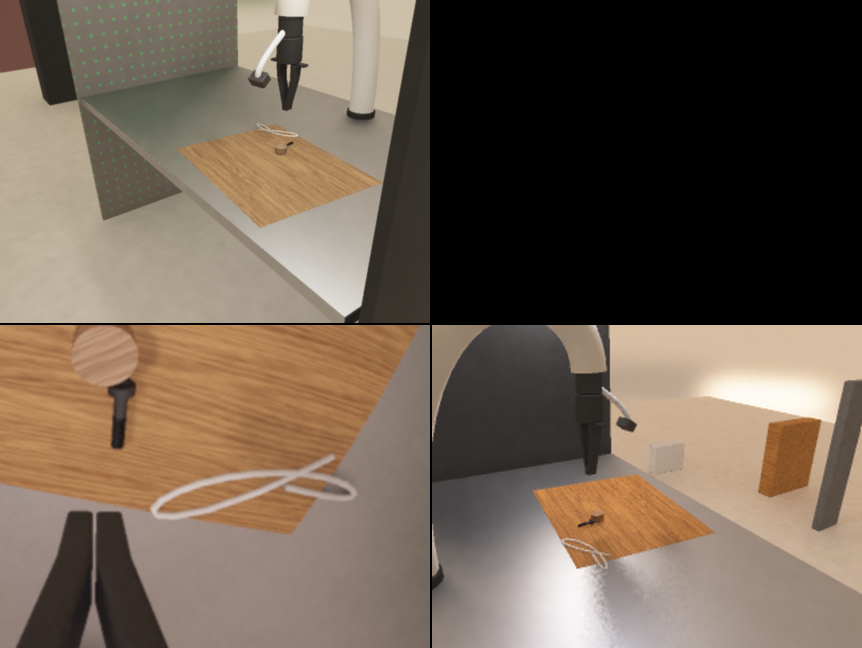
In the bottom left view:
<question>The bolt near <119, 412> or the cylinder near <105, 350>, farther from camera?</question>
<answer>the bolt</answer>
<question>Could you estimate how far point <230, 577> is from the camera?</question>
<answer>378 millimeters</answer>
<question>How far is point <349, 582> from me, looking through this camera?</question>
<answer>429 millimeters</answer>
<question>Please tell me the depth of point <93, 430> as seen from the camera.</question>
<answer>255 millimeters</answer>
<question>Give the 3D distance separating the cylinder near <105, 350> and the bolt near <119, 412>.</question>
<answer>43 millimeters</answer>
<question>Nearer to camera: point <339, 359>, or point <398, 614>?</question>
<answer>point <339, 359></answer>
